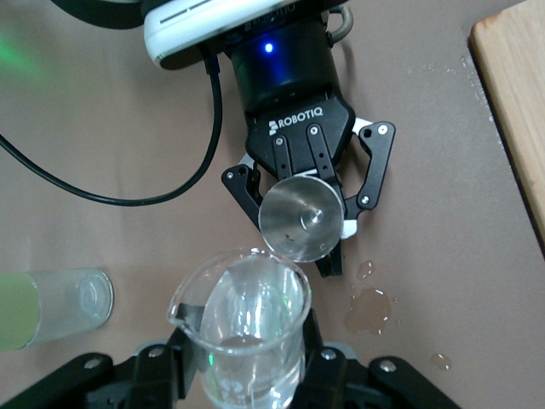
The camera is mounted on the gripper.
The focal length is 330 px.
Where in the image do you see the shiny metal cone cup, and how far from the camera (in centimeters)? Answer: x=303, y=219, 18.5 centimeters
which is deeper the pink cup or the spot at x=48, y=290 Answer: I can't spot any pink cup.
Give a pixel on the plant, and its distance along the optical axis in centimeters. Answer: There isn't a plant in this view.
